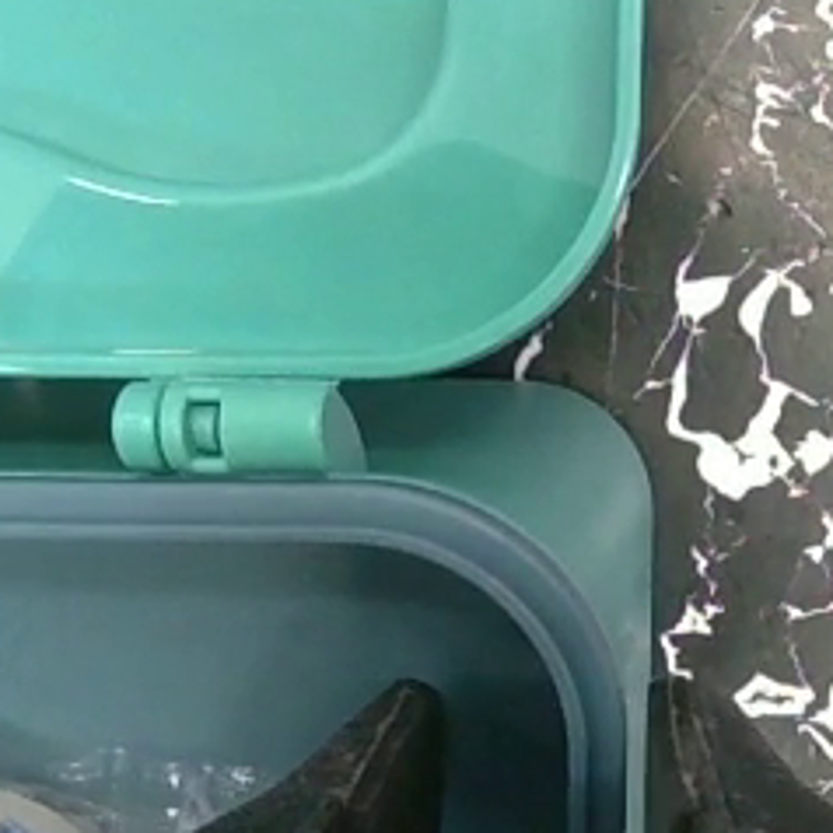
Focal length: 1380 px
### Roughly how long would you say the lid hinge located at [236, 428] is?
21 mm

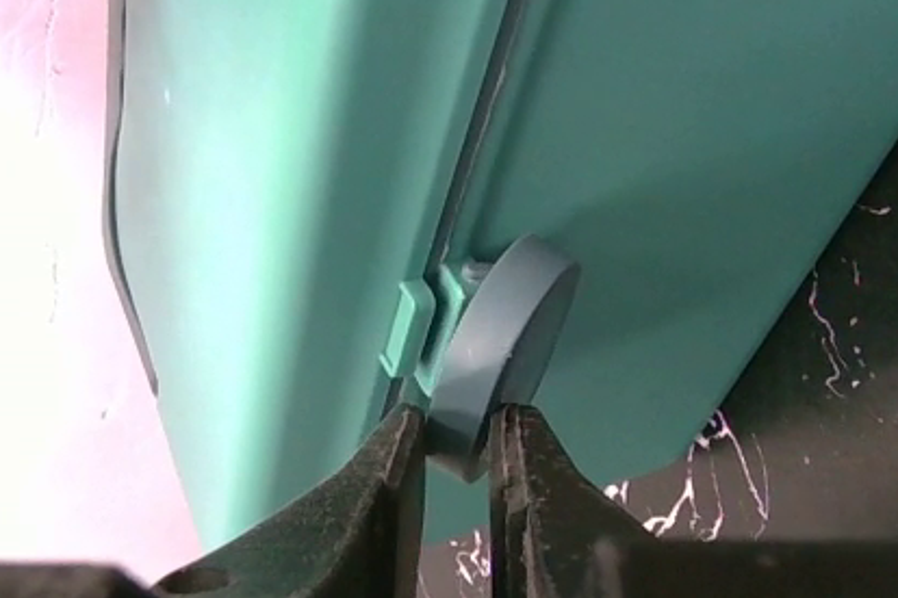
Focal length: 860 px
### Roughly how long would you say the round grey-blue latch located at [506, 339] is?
41 mm

